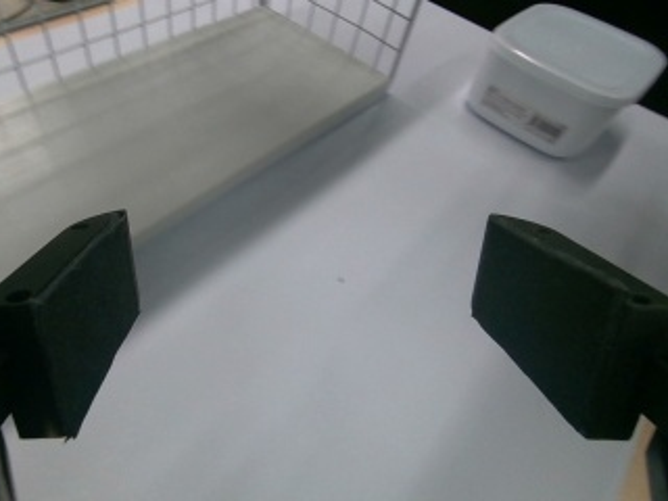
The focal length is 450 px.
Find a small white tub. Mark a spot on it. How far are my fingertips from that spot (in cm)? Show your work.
Where the fingertips would meet: at (316, 258), depth ≈ 11.2 cm
Small white tub: at (566, 78), depth ≈ 32.3 cm
Forward = object depth − fingertip depth = 32.3 − 11.2 = 21.1 cm
Right of the fingertips ≈ 19.9 cm
Down from the fingertips ≈ -12.6 cm
Total distance = √(forward² + right² + down²) = √(21.1² + 19.9² + (-12.6)²) = 31.6 cm
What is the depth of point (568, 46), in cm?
35.3
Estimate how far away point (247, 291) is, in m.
0.255
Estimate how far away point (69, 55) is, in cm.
34.1
